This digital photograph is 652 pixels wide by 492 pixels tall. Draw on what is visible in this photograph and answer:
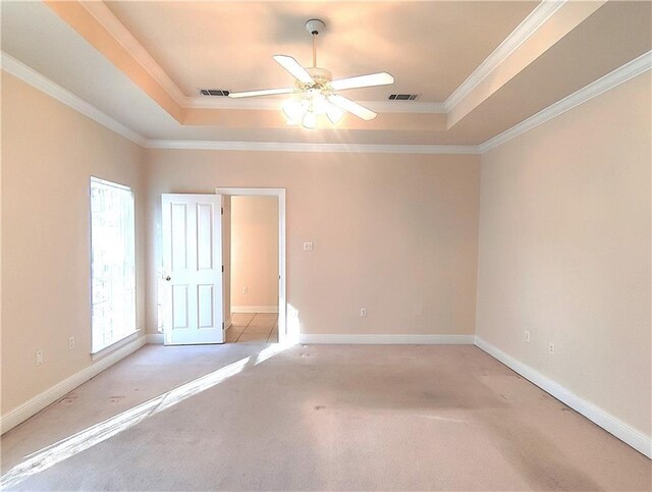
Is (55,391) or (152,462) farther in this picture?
(55,391)

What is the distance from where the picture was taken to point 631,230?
246 centimetres

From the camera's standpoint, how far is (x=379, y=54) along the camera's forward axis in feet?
9.37

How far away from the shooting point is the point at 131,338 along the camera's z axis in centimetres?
431

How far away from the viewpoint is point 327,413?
283cm

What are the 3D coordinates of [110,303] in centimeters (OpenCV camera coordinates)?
(-249, 66, 398)

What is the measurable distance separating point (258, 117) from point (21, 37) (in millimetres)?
2120

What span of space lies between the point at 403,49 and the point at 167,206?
11.1ft

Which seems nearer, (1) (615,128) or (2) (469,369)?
(1) (615,128)

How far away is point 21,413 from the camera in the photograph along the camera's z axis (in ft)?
8.61

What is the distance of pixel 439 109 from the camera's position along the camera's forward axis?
3.98m

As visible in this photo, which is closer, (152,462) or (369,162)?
(152,462)

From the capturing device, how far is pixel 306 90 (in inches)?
97.7

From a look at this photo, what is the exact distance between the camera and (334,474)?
2.09m

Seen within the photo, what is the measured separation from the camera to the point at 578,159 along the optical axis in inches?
117

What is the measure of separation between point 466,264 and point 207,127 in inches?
149

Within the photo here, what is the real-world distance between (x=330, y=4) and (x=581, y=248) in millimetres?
2747

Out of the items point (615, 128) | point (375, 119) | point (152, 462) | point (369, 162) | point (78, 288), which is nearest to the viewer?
point (152, 462)

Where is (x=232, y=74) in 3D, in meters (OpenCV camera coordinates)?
(-0.88, -1.62, 3.24)

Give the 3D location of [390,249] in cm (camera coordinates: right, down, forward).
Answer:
(89, 4, 473)

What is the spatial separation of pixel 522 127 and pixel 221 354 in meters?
4.34

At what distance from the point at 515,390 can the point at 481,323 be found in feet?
4.60

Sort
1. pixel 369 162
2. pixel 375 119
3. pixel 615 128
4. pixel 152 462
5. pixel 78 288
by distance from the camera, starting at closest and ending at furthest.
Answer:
1. pixel 152 462
2. pixel 615 128
3. pixel 78 288
4. pixel 375 119
5. pixel 369 162
